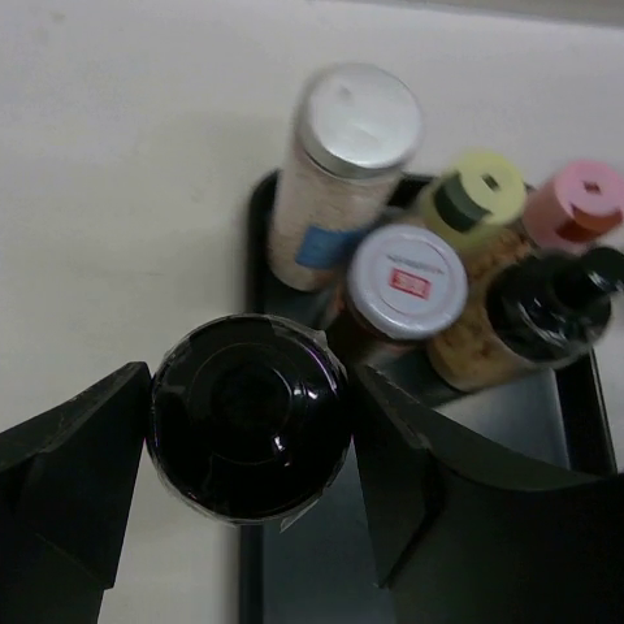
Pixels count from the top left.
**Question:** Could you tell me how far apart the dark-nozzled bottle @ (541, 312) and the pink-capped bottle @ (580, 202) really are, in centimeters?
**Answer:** Best guess: 7.7 cm.

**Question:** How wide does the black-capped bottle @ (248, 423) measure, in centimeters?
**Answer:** 5.3 cm

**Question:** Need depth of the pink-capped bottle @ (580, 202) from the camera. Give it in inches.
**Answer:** About 11.0 in from the camera.

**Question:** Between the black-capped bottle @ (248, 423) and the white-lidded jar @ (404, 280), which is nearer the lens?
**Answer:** It's the black-capped bottle.

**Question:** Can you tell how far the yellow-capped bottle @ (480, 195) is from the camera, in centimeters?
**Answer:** Its depth is about 27.2 cm.

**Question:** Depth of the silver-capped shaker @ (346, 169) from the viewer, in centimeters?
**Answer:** Around 22.6 cm.

